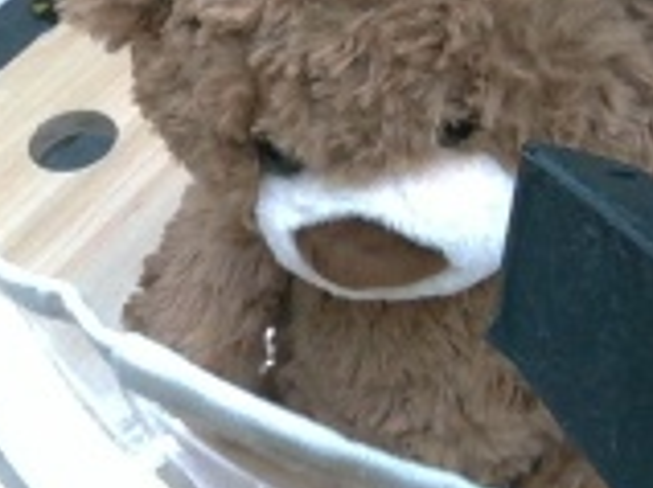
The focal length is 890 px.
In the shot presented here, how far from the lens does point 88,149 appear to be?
1.557ft

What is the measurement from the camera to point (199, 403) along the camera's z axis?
0.440 ft

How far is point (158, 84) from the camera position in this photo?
21.2 cm

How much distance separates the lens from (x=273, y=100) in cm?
19.1

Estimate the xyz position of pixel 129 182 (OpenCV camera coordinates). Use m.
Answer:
(-0.103, -0.032, 0.456)

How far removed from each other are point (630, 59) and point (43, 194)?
33.3cm

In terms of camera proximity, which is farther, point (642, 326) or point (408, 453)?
point (408, 453)

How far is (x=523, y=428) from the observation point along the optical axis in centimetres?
27.6

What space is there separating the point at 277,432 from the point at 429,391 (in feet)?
0.475

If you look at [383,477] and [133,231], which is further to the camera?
[133,231]

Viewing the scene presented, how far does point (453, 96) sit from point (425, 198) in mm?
22

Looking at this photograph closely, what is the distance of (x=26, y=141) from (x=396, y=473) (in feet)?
1.341

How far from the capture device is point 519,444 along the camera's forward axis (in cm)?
27.9

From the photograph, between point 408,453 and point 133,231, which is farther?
point 133,231

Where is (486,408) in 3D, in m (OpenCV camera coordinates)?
(0.044, 0.047, 0.271)

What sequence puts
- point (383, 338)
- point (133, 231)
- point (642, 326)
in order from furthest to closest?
point (133, 231) > point (383, 338) > point (642, 326)

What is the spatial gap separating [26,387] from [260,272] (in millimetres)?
91

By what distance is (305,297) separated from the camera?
28.0 cm

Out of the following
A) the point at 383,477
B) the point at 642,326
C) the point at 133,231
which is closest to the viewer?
the point at 642,326

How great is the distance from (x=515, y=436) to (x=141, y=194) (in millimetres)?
244

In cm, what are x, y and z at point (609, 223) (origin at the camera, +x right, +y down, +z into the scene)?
(2.7, -0.2, 9.5)

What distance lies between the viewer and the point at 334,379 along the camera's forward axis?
0.279m

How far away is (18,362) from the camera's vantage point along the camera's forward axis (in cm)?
21.8
